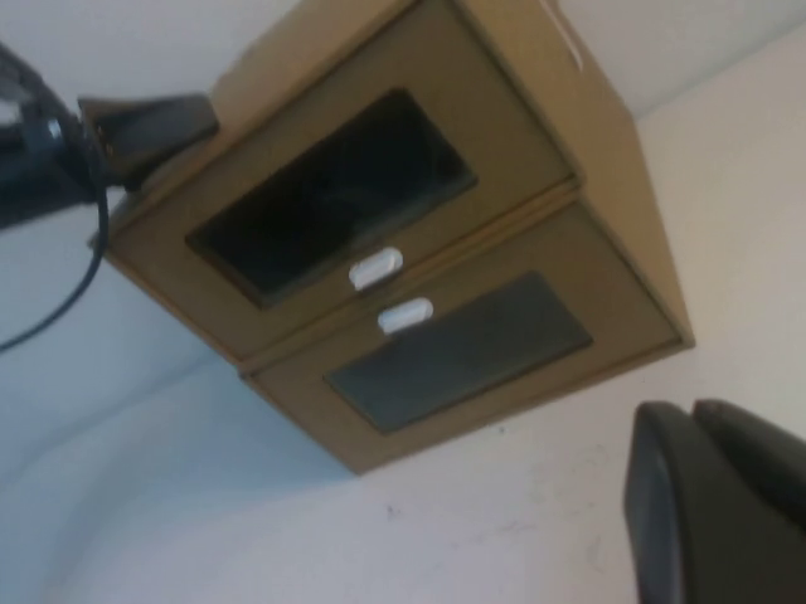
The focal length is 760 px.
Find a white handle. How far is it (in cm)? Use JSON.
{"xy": [412, 313], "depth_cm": 49.7}
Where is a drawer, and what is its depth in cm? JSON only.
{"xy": [544, 313], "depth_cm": 48.1}
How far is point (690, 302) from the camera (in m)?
0.503
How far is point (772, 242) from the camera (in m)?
0.489
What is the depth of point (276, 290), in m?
0.499
